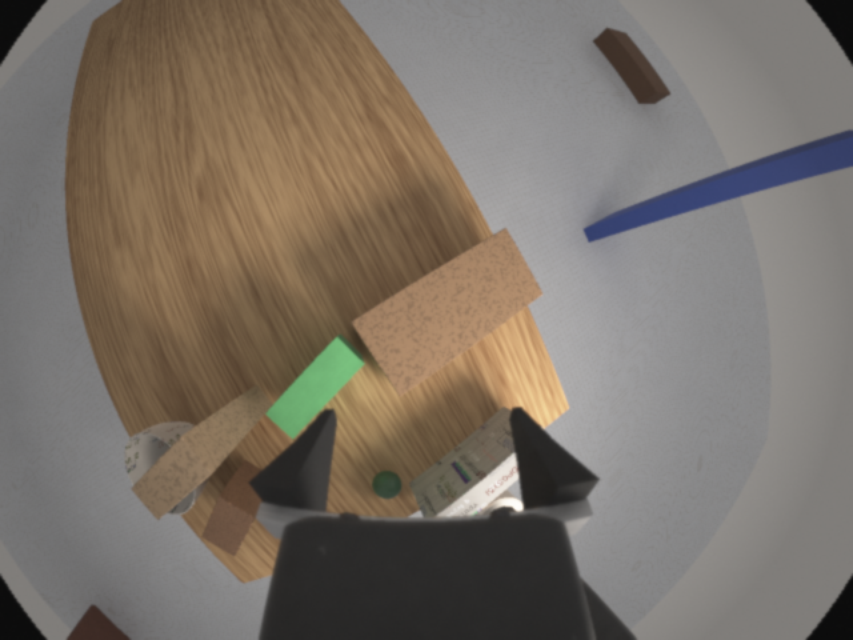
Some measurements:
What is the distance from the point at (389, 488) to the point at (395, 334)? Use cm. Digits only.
20.3
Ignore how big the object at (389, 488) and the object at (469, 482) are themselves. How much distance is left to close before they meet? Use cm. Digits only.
1.5
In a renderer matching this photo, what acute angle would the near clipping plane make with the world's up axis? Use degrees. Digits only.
76
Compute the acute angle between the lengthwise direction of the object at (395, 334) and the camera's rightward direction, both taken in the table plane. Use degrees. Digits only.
33
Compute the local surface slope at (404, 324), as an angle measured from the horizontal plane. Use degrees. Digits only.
0
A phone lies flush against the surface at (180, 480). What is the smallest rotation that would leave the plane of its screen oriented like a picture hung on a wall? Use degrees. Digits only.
90
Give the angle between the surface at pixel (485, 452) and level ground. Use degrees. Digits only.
90
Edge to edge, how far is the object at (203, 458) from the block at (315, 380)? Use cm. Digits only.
2.3
